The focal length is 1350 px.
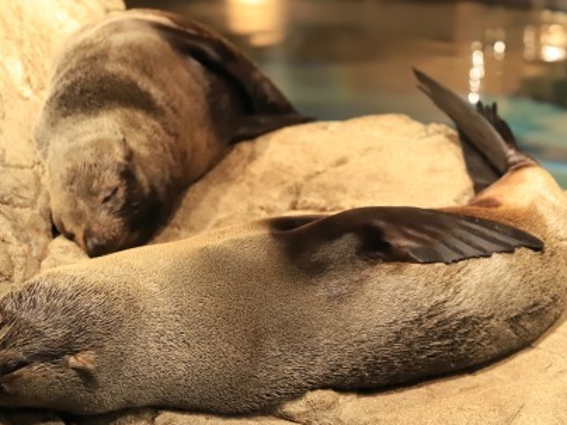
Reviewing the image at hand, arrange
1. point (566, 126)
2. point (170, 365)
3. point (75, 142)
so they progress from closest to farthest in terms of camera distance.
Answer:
1. point (170, 365)
2. point (75, 142)
3. point (566, 126)

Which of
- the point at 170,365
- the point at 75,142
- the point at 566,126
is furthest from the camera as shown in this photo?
the point at 566,126

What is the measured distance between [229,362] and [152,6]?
3935 mm

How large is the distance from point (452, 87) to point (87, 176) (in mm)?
2655

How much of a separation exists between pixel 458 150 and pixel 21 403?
229cm

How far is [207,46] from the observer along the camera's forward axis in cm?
559

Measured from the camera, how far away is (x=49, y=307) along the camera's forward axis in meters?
3.67

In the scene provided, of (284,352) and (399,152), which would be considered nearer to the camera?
(284,352)

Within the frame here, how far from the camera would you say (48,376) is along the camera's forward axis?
3604 mm

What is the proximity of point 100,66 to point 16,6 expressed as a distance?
76cm

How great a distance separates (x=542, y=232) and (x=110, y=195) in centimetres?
149

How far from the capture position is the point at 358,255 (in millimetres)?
3855

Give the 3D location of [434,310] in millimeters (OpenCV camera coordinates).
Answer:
(423, 276, 3802)

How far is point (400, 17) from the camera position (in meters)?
7.57

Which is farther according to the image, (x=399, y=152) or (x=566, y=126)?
(x=566, y=126)

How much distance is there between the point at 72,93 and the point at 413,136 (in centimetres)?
139

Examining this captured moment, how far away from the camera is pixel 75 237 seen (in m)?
4.69

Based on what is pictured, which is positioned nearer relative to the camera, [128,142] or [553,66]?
[128,142]

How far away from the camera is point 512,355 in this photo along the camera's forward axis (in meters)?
4.06

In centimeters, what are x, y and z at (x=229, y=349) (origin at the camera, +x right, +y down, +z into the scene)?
(-15, 38, 373)

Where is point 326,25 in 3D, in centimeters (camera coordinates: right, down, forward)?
(24, -104, 750)

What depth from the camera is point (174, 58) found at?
545 centimetres

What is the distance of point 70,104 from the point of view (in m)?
5.07
